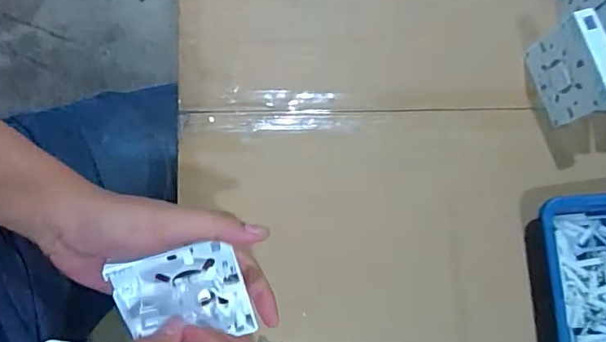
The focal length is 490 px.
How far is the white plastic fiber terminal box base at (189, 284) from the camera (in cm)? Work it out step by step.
Endpoints: (103, 278), (244, 279)
Real size ≈ 10.1 cm
Apparent size = √((244 - 103)² + (279 - 278)²) = 141 px
Distance from the camera = focal length · real size / apparent size = 490 · 10.1 / 141 = 35.1 cm
